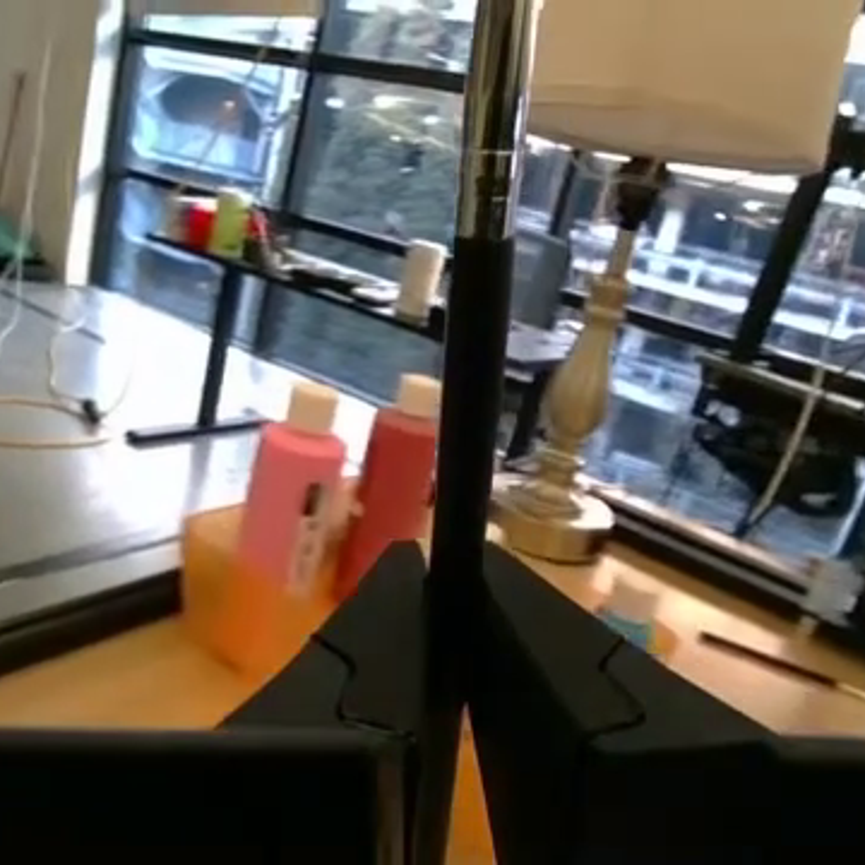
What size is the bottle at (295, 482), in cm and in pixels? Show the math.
Actual size ≈ 10.9 cm
Opposite edges: (271, 579), (320, 385)
Size in pixels = √((320 − 271)² + (579 − 385)²) = 200 px
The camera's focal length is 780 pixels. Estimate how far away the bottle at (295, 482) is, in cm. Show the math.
Distance = focal length × actual size / size in pixels = 780 × 10.9 / 200 = 42.5 cm
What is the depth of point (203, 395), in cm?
328.5
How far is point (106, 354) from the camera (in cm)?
390.0
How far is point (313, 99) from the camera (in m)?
4.253
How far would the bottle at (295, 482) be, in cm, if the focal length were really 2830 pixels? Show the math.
Distance = focal length × actual size / size in pixels = 2830 × 10.9 / 200 = 154.2 cm
